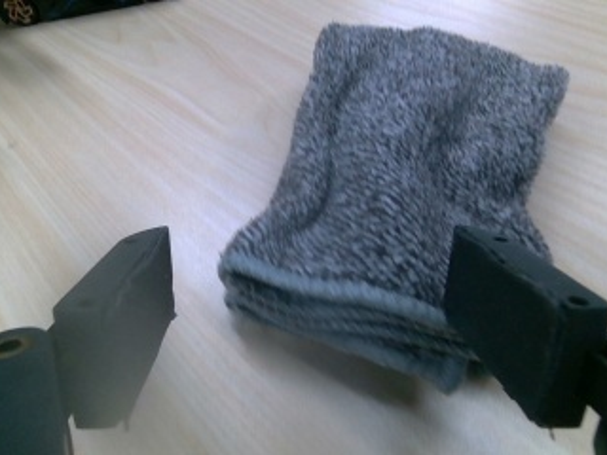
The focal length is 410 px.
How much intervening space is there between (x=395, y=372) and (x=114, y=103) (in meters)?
0.192

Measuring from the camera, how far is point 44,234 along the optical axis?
169 mm

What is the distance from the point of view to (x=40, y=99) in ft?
0.726

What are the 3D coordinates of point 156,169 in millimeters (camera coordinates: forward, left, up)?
(187, 68, 27)

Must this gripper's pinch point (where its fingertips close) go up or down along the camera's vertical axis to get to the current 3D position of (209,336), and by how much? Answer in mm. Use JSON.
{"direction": "down", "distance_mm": 32}

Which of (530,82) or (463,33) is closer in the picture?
(530,82)

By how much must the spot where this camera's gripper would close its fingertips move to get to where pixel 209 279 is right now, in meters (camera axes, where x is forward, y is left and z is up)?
(0.041, 0.036, -0.013)

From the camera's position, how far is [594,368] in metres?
0.066

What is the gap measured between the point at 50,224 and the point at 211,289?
0.272 feet

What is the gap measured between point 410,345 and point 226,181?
11.1cm

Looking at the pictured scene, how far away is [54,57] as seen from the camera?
0.801 feet

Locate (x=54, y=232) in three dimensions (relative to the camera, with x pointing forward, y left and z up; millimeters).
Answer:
(170, 108, -2)

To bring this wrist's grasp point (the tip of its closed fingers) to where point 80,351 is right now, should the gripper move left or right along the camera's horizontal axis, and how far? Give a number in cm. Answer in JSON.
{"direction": "left", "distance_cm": 3.7}

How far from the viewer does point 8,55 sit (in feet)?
0.815

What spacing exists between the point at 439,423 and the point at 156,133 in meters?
0.172

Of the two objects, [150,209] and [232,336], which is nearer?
[232,336]

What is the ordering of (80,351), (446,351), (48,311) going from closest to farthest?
1. (80,351)
2. (446,351)
3. (48,311)

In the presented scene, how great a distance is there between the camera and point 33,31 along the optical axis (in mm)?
263

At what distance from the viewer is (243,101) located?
21.0 centimetres

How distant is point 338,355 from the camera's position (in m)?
0.136

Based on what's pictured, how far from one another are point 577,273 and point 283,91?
14.9 cm

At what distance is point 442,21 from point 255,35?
10.7 cm

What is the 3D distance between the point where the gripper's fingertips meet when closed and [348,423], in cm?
5.6

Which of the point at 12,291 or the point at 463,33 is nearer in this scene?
the point at 12,291

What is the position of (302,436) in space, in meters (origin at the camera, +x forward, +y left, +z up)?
(0.123, 0.000, -0.063)

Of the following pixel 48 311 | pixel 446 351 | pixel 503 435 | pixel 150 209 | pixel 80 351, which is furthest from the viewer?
pixel 150 209

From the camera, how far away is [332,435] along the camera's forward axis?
0.124 meters
